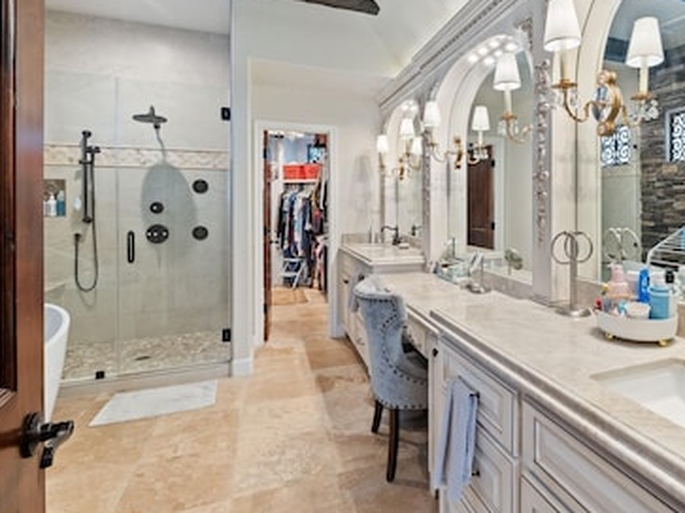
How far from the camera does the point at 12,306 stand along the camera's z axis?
87cm

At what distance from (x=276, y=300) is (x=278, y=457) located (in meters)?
4.02

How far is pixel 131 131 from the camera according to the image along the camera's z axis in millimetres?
4168

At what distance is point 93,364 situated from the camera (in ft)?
13.4

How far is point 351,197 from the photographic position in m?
4.65

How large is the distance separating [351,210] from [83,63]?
2.58 meters

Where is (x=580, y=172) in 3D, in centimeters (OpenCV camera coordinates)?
(107, -37, 174)

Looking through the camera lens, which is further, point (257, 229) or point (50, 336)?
point (257, 229)

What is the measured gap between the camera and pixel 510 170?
273cm

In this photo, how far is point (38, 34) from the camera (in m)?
0.94

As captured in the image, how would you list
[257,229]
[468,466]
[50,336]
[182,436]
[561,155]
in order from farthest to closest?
[257,229]
[182,436]
[50,336]
[561,155]
[468,466]

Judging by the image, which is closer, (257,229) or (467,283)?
(467,283)

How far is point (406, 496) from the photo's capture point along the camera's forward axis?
2192 mm

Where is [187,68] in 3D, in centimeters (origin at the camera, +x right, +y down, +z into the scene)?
(-133, -174, 425)

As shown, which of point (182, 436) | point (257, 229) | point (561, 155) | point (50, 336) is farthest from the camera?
point (257, 229)

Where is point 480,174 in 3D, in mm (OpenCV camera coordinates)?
(1082, -638, 3167)

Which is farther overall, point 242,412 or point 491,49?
point 242,412

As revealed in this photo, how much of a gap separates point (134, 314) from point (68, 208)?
103 centimetres

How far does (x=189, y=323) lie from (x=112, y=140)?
1.71 metres

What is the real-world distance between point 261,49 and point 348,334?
2.66 meters

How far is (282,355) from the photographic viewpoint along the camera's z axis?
14.3 feet

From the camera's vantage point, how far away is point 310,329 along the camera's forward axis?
5109mm

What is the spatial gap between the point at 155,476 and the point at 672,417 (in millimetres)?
2482
